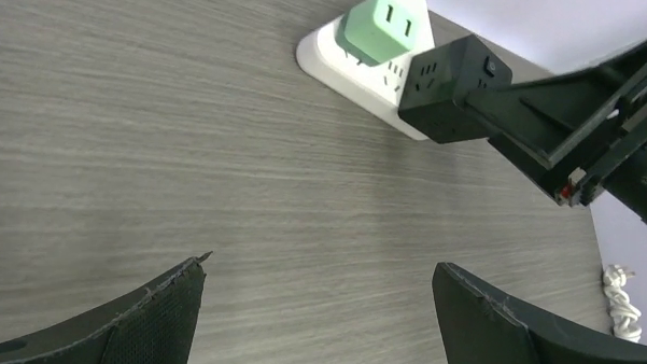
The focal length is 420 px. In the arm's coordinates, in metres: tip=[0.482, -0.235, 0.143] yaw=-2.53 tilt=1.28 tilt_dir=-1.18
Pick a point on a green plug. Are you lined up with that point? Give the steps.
Green plug: pixel (379, 29)
Where the gripper would land if it went straight down: (195, 307)
Offset right in the image ≈ 0.074 m
Offset up in the image ≈ 0.178 m
Image right, in the arm's axes = (cos(yaw), sin(yaw)) = (cos(-2.53), sin(-2.53)) = (-0.819, -0.574)
Image up, in the arm's axes = (-sin(yaw), cos(yaw)) = (0.574, -0.819)
Move = offset right × image right + offset up × image up = 0.074 × (-0.819, -0.574) + 0.178 × (0.574, -0.819) = (0.042, -0.188) m
Goal = tip + move = (0.482, -0.235) + (0.042, -0.188) = (0.524, -0.423) m
Distance to move = √(0.042² + (-0.188)²) = 0.193 m
Lined up (within 0.02 m)? 0.193 ≥ 0.02, so no
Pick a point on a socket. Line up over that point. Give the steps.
Socket: pixel (375, 88)
Where the gripper would land if it went straight down: (195, 307)
Offset right in the image ≈ 0.111 m
Offset up in the image ≈ 0.175 m
Image right, in the arm's axes = (cos(yaw), sin(yaw)) = (cos(-2.53), sin(-2.53)) = (-0.819, -0.574)
Image up, in the arm's axes = (-sin(yaw), cos(yaw)) = (0.574, -0.819)
Move = offset right × image right + offset up × image up = 0.111 × (-0.819, -0.574) + 0.175 × (0.574, -0.819) = (0.010, -0.207) m
Goal = tip + move = (0.482, -0.235) + (0.010, -0.207) = (0.492, -0.442) m
Distance to move = √(0.010² + (-0.207)²) = 0.207 m
Lined up before moving (within 0.02 m)? 0.207 ≥ 0.02, so no
